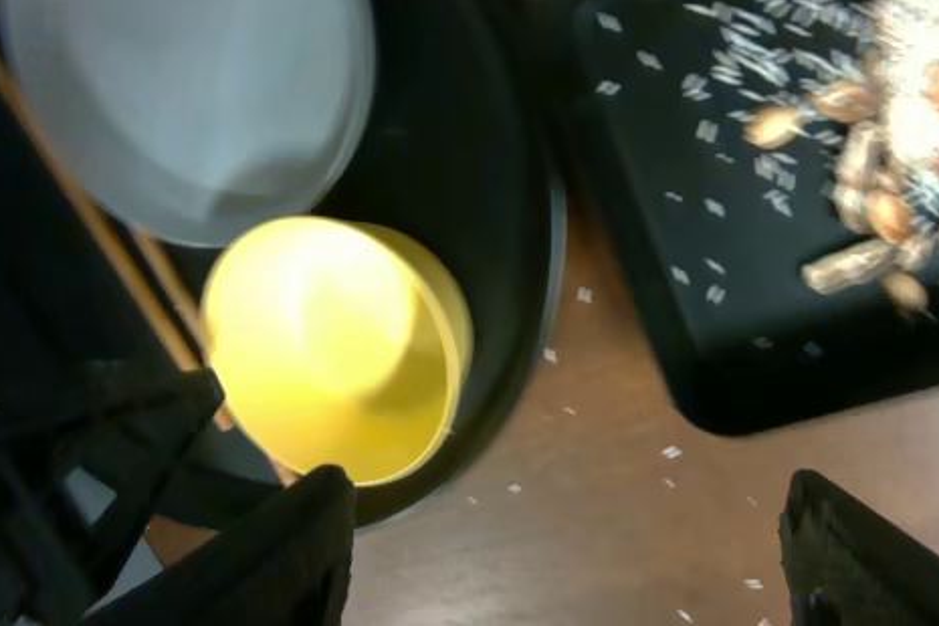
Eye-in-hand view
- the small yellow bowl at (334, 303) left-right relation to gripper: Left
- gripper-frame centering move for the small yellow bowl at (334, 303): 0.11 m to the left, 0.08 m down
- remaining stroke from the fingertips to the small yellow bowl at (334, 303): 0.21 m
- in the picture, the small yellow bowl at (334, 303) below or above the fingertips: Above
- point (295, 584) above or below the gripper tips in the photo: Below
